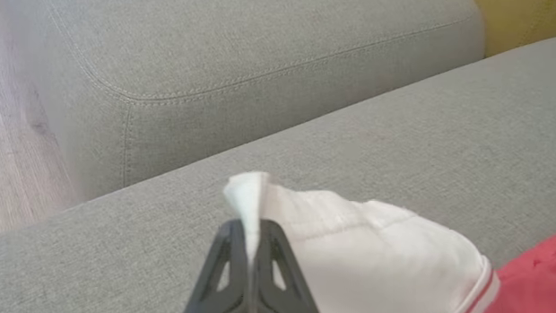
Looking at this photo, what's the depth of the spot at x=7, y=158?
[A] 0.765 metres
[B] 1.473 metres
[A] 0.765 metres
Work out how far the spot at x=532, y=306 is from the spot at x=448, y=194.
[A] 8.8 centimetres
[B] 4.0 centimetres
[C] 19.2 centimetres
[A] 8.8 centimetres
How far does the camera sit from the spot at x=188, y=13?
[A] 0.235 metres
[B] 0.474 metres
[B] 0.474 metres
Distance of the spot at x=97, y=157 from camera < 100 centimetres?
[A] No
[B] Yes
[B] Yes
